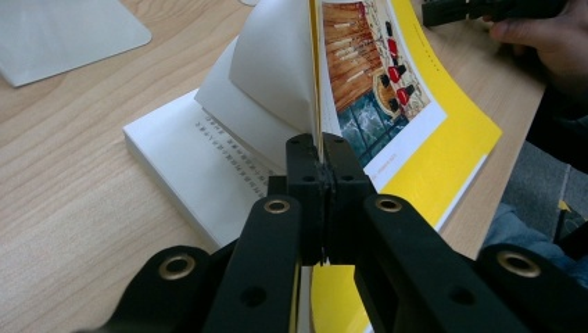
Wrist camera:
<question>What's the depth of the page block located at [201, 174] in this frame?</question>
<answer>16.1 cm.</answer>
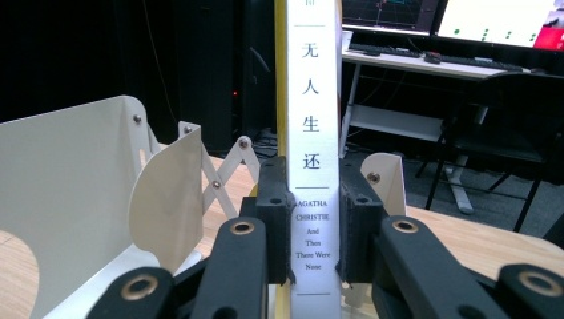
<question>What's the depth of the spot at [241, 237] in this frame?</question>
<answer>6.6 cm.</answer>
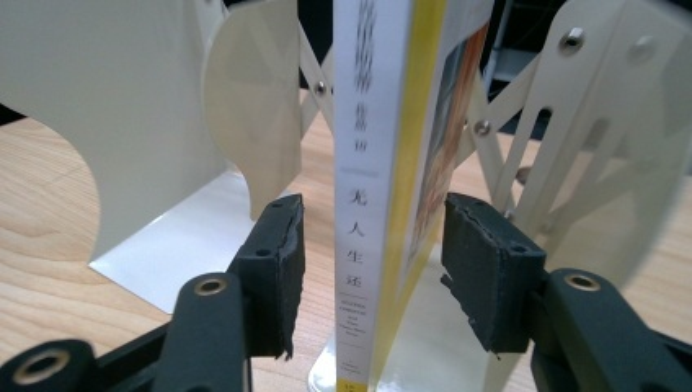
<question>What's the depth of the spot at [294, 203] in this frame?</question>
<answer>10.0 cm.</answer>
